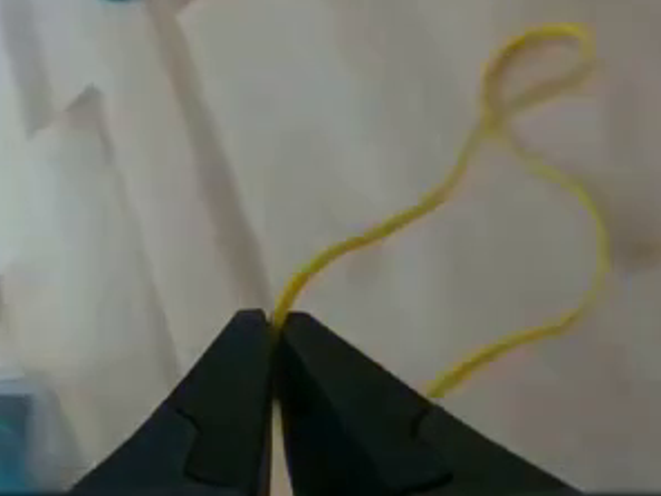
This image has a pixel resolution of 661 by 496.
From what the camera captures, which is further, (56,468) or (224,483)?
(56,468)

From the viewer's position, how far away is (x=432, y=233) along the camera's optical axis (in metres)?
0.196

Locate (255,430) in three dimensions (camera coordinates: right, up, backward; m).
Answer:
(-0.007, -0.017, -0.069)

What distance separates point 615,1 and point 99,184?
0.175 metres

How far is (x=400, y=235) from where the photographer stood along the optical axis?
20.0 centimetres

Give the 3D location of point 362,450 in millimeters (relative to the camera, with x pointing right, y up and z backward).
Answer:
(3, -18, -68)

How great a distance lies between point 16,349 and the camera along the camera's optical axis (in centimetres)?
27.4

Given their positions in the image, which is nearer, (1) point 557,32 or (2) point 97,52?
(1) point 557,32

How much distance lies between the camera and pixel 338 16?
21.6cm

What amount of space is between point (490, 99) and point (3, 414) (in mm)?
188

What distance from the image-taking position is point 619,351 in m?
0.172

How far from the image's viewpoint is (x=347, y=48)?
0.701 ft

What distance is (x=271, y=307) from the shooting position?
8.57 inches

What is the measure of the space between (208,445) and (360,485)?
0.048ft

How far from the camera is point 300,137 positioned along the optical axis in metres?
0.219

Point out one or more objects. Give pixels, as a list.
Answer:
- yellow rubber band (521, 175)

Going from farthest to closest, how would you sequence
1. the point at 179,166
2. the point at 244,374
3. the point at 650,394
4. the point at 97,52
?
the point at 97,52
the point at 179,166
the point at 650,394
the point at 244,374

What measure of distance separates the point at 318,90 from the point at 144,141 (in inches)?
2.81
